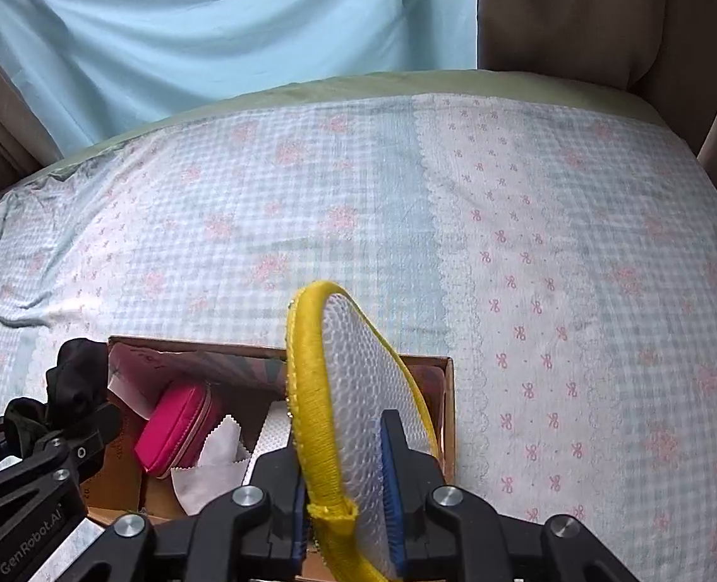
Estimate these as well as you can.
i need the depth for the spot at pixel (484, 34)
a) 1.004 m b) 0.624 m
b
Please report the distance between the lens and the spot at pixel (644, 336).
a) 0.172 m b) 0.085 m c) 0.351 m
c
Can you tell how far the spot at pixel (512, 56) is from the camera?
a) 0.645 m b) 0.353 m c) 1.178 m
a
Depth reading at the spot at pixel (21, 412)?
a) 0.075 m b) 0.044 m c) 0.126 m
c
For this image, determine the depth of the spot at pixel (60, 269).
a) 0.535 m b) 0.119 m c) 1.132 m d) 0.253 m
a
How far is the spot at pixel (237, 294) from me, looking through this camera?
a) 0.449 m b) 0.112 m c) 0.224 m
a
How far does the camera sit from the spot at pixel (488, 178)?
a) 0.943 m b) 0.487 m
b
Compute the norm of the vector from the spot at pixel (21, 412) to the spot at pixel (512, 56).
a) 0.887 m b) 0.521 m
a
